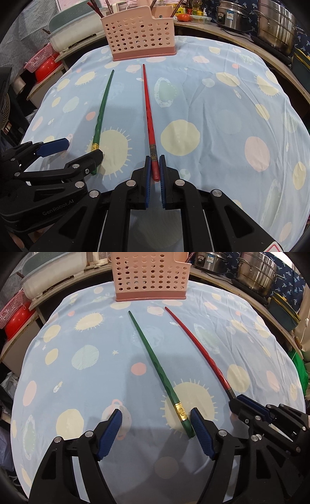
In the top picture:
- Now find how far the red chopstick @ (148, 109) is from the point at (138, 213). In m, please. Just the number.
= 0.132
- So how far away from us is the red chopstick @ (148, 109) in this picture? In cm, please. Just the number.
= 16.7
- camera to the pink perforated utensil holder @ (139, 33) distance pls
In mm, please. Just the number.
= 222
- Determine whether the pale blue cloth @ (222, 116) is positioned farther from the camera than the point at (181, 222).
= yes
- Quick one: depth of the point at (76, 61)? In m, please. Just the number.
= 0.519
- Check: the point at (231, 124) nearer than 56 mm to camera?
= no
